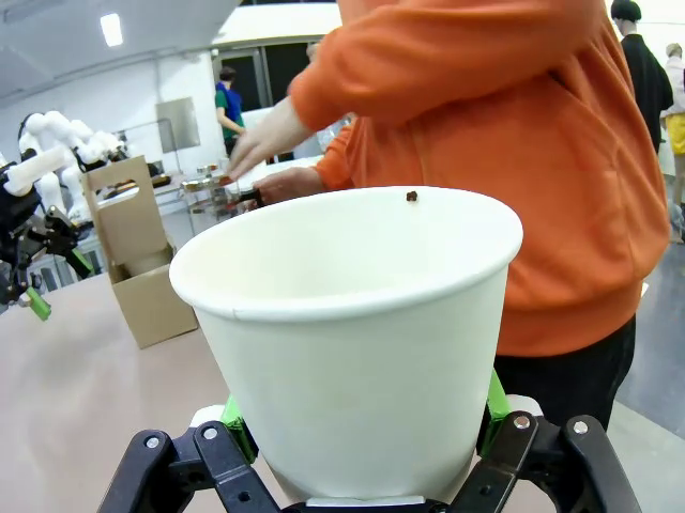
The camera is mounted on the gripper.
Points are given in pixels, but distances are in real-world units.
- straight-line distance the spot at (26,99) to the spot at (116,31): 236 centimetres.
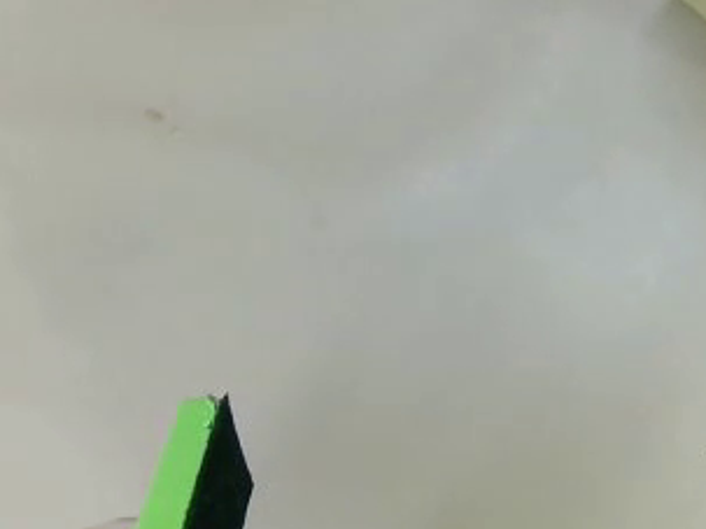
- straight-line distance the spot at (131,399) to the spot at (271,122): 15 centimetres.
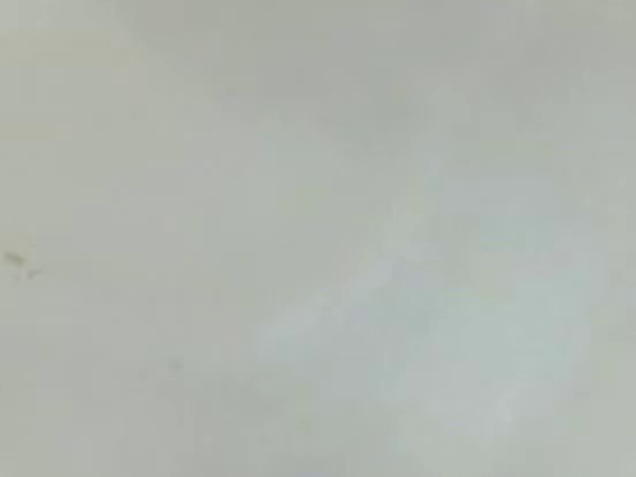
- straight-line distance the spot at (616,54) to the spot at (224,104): 20 centimetres.
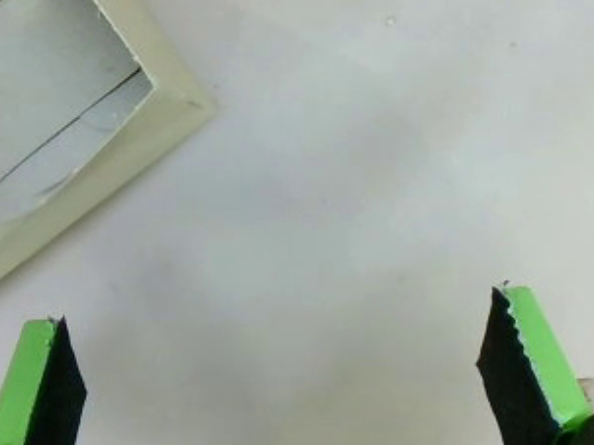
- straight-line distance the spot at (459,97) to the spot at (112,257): 13 centimetres.
